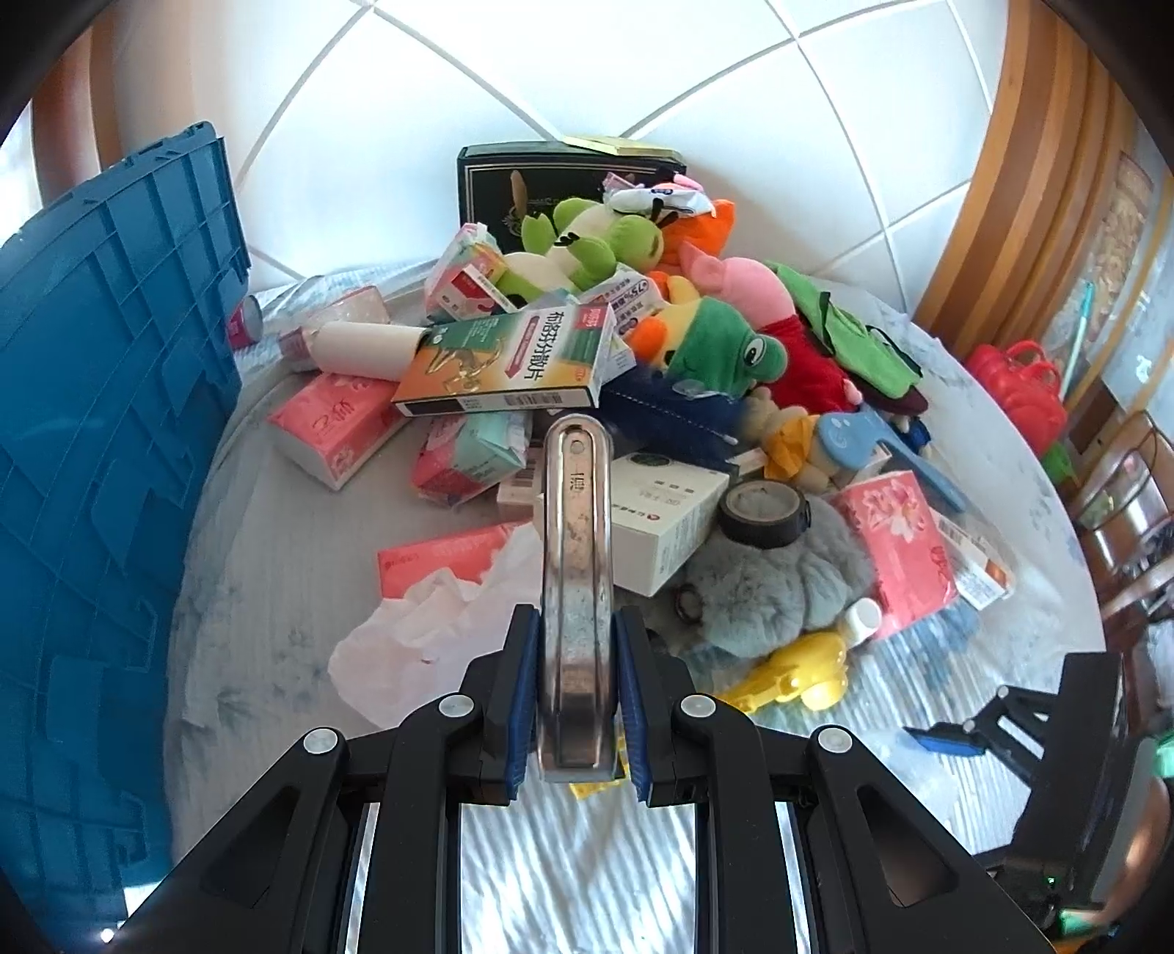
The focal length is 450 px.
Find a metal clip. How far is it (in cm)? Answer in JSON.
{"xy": [577, 690], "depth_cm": 10.5}
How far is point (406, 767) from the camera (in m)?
0.061
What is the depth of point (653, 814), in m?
0.218
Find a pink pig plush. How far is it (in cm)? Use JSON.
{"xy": [743, 282], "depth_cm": 35.7}
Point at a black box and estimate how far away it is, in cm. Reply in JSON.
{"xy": [556, 170], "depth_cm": 43.0}
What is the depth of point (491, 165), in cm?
41.6
